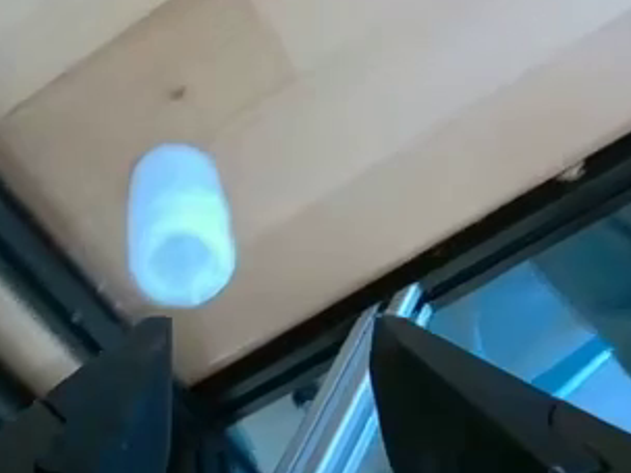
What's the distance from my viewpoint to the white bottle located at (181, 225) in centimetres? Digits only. 19.8
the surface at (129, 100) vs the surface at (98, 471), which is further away surface at (129, 100)
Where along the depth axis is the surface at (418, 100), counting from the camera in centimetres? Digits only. 26.2
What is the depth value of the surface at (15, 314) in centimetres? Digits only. 25.9
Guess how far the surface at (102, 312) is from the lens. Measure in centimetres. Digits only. 25.9
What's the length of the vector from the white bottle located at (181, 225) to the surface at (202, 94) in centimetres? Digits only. 6.3
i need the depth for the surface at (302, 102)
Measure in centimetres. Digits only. 25.1
